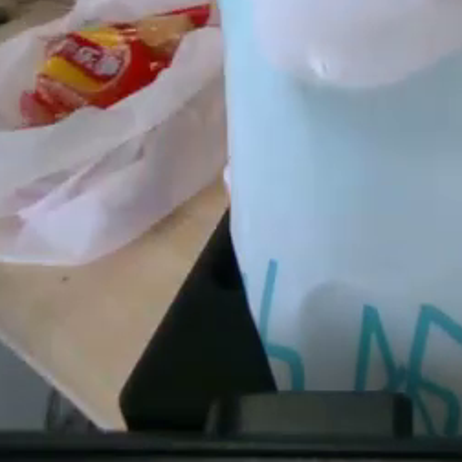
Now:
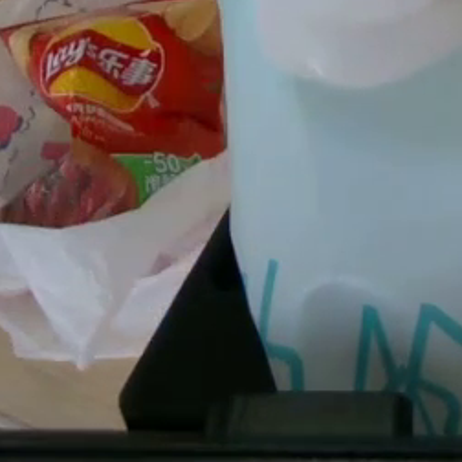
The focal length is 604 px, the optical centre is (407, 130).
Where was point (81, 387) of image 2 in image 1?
[22, 289]
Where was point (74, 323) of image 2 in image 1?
out of view
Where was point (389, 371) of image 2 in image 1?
moved
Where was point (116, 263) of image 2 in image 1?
out of view
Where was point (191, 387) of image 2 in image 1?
on the gripper
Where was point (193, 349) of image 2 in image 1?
on the gripper
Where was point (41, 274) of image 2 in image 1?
out of view
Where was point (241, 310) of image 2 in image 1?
on the gripper
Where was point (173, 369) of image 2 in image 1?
on the gripper
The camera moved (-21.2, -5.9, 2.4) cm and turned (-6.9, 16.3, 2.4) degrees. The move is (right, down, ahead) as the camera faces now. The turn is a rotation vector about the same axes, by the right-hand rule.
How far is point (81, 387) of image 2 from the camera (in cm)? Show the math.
In image 1: (22, 289)
Lens distortion: too large to triangulate
Estimated depth ≈ 33.0 cm
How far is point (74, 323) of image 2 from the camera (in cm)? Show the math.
In image 1: out of view, so can't triangulate
Estimated depth ≈ 23.8 cm
